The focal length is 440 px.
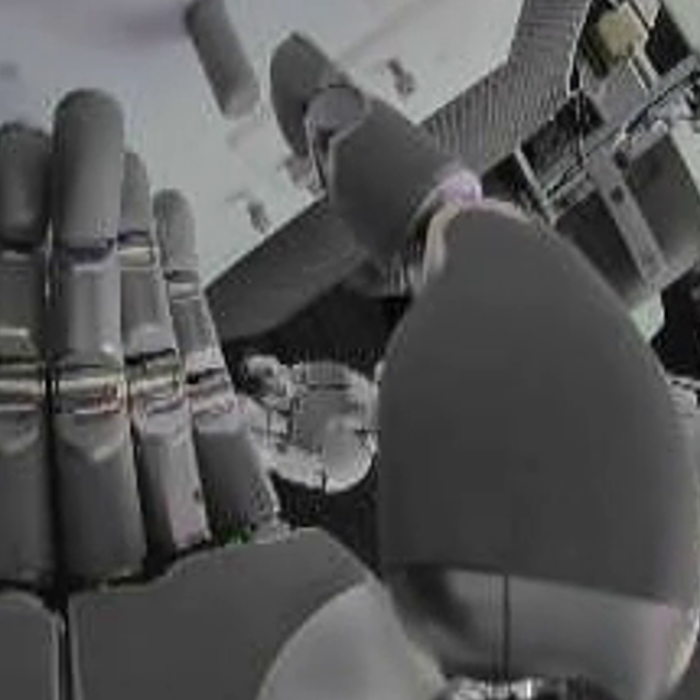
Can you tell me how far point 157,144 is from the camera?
0.203 m

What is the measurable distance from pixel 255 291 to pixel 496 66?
1.204 ft

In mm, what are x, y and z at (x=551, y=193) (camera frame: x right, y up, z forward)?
(646, 377, 1283)

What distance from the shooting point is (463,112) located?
17.25 inches

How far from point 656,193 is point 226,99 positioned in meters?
1.507

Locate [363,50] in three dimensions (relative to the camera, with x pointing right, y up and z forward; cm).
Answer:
(1.1, 14.1, 23.5)

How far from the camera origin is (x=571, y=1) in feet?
1.121

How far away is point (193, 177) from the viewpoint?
250mm

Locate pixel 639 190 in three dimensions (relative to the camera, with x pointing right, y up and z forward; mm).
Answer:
(937, 374, 1209)

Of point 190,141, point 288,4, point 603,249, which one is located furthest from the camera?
point 603,249

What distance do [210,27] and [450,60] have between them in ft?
0.765

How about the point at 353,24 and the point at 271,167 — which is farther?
the point at 271,167

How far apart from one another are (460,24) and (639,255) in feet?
4.083

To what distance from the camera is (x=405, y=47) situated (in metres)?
0.256

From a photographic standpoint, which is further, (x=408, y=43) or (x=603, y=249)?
(x=603, y=249)

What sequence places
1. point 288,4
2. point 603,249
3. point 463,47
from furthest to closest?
point 603,249 > point 463,47 > point 288,4

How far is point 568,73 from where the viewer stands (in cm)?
52.5

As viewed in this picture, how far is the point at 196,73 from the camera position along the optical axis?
17.4 cm

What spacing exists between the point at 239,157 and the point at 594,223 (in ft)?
4.378

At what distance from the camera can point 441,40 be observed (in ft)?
0.895

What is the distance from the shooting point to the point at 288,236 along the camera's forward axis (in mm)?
467

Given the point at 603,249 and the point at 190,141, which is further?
the point at 603,249

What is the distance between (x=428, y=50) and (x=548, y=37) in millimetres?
211
